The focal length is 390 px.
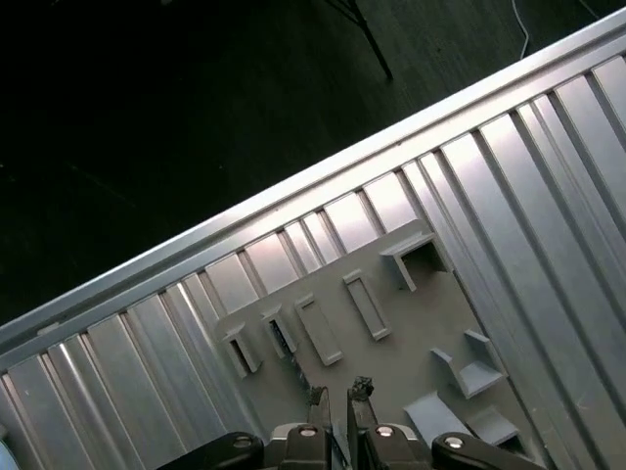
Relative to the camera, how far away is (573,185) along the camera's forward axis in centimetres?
35.1

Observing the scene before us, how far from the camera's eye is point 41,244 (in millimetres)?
1165

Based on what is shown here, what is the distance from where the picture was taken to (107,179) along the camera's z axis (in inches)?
46.39

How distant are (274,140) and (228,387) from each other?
0.944 metres

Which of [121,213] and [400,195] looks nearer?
[400,195]

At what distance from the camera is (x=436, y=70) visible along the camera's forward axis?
1.171 m

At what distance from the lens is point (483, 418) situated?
0.330 meters

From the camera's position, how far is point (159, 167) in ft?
3.873

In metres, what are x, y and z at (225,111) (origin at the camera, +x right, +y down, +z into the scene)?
(-0.265, -0.398, 1.192)

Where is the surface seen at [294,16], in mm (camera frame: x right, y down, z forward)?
(-51, -699, 1201)

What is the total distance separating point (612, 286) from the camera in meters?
0.348

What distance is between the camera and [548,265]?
0.349m

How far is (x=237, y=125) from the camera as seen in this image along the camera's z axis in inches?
46.78

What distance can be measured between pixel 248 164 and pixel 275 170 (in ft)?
0.276

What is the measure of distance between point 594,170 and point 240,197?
944 millimetres

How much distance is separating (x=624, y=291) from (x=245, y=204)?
35.3 centimetres

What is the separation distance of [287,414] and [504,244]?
0.246 m

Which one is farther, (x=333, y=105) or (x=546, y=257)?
(x=333, y=105)

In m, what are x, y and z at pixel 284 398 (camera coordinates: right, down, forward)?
(-0.024, 0.138, 0.338)

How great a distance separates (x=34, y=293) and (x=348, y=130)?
1.063 meters

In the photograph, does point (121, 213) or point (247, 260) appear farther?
point (121, 213)
